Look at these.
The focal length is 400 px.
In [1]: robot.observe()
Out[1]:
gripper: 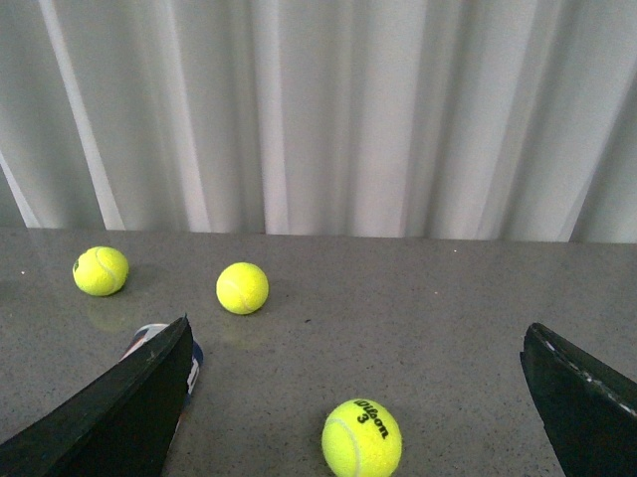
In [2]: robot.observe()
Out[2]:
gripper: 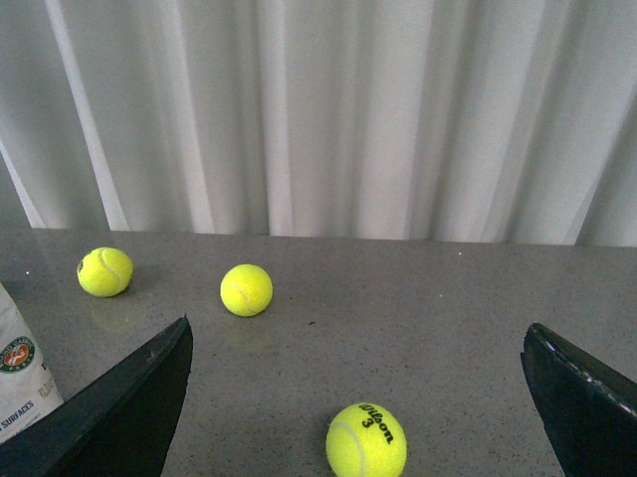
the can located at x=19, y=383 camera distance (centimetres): 30.6
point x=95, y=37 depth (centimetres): 54.3
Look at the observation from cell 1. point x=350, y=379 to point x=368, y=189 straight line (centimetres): 35.0
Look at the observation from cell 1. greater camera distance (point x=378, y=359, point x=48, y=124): point x=48, y=124
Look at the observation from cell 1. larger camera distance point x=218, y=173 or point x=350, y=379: point x=218, y=173
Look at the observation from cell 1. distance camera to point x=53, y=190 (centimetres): 69.2
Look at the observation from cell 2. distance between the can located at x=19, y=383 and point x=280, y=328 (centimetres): 27.0
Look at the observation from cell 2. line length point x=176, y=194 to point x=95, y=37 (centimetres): 26.1
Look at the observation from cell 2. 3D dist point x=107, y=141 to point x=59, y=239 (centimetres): 20.7
